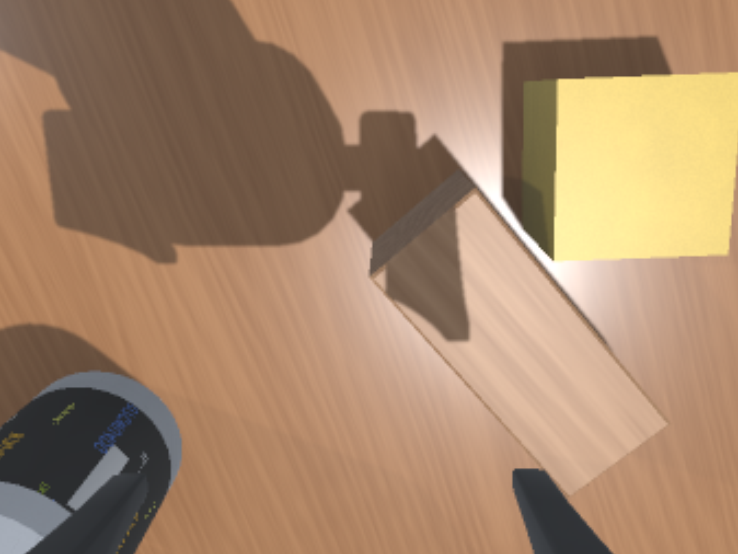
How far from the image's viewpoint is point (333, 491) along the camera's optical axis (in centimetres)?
27.8

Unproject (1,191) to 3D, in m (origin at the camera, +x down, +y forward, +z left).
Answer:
(-0.029, 0.252, 0.126)

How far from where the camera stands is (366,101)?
24.1 cm

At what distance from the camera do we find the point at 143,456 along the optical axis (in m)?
0.239

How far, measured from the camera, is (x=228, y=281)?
0.258 meters

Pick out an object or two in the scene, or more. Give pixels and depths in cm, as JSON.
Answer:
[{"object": "bottle", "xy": [9, 513], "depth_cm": 18.3}, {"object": "block", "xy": [513, 336], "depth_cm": 20.7}]

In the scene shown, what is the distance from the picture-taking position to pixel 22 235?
0.838 ft

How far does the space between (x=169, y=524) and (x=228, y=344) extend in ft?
0.262

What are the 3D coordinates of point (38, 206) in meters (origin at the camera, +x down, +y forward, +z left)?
(-0.024, 0.253, 0.114)

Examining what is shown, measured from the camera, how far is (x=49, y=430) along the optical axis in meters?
0.221

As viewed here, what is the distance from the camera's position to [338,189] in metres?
0.248

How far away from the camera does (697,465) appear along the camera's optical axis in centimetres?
27.1
